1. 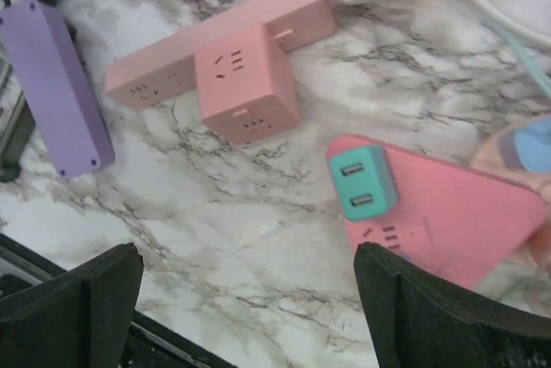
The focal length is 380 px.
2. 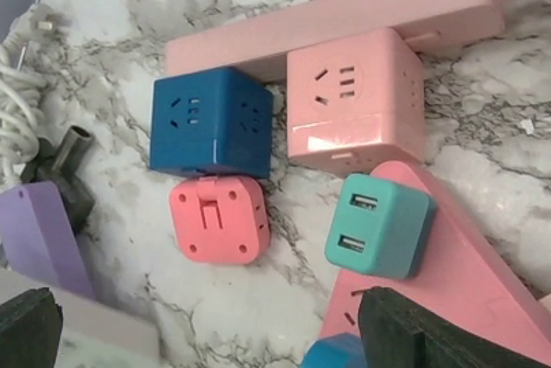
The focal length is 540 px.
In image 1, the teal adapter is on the right.
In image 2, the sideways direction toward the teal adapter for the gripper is right.
